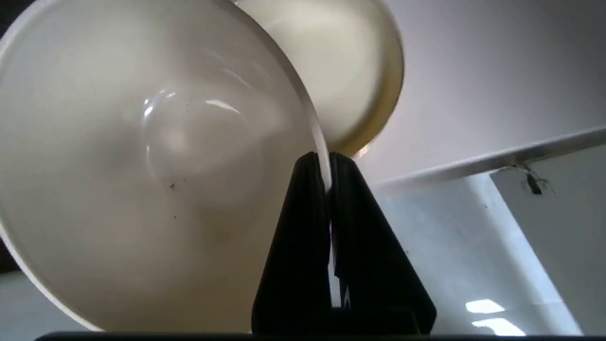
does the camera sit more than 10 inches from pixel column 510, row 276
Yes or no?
Yes.

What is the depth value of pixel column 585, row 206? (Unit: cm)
29.3 centimetres.

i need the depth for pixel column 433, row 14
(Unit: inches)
9.5 inches.

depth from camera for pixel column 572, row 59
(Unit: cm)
21.1 centimetres.

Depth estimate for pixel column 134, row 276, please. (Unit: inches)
6.5 inches.

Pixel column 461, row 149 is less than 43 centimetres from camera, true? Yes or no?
Yes.

